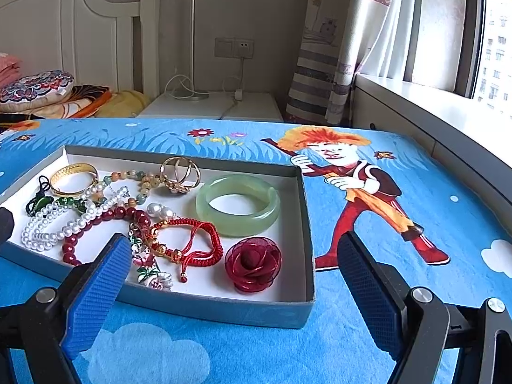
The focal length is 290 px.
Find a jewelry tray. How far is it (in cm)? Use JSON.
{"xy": [291, 236], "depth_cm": 23.8}
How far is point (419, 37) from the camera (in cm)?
70.4
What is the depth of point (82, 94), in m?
1.058
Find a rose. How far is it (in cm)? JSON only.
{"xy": [255, 259], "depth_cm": 19.0}
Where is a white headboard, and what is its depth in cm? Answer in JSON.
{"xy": [50, 17], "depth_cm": 109.3}
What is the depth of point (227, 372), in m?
0.134
